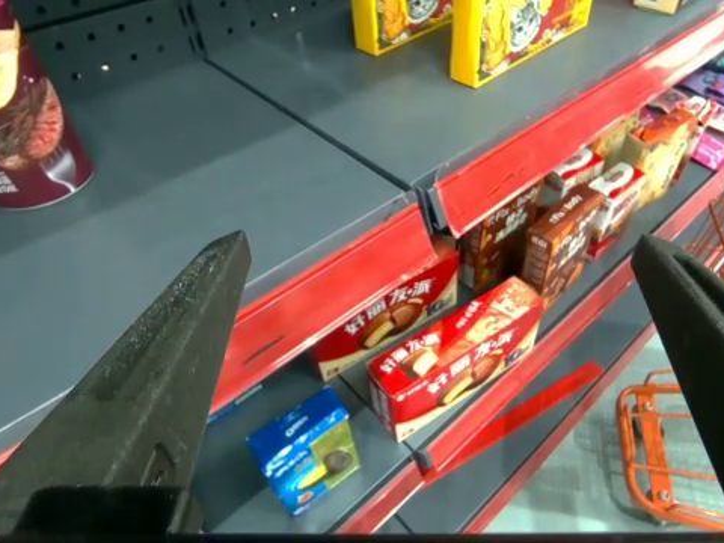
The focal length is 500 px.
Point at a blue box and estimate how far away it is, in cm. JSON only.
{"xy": [303, 445], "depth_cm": 48.4}
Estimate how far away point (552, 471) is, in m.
1.019
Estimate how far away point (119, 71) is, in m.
0.399
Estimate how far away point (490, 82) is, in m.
0.390
